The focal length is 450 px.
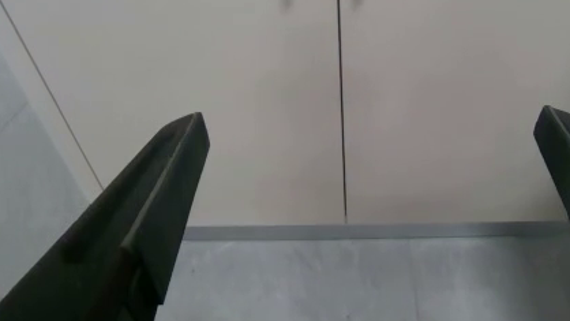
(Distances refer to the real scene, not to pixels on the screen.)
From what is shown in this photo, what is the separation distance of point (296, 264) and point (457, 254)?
32.0cm

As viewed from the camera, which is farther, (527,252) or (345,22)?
(527,252)

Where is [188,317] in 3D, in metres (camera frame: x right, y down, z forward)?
(-0.168, 0.280, 0.828)

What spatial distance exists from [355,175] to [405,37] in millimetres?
255

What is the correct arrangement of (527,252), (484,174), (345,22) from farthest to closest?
1. (527,252)
2. (484,174)
3. (345,22)

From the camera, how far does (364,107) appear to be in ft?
2.012

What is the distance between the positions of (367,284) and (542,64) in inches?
19.62

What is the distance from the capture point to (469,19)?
50.5 centimetres

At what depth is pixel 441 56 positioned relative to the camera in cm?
54.3

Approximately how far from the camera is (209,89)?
0.611 meters

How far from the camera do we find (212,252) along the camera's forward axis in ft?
3.055

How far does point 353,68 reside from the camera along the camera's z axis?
22.44 inches

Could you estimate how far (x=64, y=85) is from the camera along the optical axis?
62.4cm

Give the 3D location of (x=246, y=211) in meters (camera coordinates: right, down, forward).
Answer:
(-0.064, 0.087, 0.788)

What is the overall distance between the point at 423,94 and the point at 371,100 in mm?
71

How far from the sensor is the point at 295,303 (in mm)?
823

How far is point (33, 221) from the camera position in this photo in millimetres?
663

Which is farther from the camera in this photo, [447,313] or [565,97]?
[447,313]

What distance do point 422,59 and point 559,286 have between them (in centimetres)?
53.9

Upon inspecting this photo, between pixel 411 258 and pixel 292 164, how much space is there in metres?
0.341

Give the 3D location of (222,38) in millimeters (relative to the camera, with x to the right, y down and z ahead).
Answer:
(-75, -150, 556)

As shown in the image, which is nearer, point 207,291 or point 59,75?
point 59,75

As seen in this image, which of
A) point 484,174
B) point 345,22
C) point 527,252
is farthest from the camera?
point 527,252
